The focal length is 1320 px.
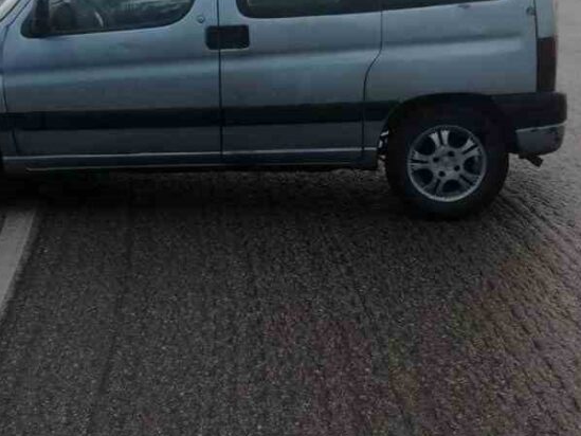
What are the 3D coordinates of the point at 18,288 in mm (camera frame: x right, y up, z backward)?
(-1324, -342, -6380)

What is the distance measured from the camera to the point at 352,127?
7.47 m

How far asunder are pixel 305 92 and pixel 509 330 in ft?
7.24

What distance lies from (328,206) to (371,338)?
2.29 metres

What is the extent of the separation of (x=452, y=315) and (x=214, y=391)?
1350mm

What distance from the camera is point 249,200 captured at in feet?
26.3

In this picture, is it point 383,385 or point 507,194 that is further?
point 507,194

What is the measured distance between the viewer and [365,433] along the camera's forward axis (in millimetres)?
4724

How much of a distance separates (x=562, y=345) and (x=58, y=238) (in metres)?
2.98

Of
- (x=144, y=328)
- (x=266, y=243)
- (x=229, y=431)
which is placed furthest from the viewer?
(x=266, y=243)

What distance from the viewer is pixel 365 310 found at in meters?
6.03

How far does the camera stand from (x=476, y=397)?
5.04 metres

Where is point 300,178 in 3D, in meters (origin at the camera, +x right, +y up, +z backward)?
(0.06, 0.26, -8.63)

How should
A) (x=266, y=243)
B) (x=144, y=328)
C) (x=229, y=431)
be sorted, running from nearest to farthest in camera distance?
(x=229, y=431) < (x=144, y=328) < (x=266, y=243)

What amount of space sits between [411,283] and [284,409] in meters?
1.67

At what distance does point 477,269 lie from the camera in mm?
6647

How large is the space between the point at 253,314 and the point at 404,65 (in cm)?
206

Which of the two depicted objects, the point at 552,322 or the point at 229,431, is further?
the point at 552,322

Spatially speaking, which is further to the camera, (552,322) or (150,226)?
(150,226)

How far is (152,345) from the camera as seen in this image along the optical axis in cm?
561

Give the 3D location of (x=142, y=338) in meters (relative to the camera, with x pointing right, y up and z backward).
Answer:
(-0.64, -0.52, -5.70)

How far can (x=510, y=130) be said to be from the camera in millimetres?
7451

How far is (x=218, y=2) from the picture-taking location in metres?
7.40
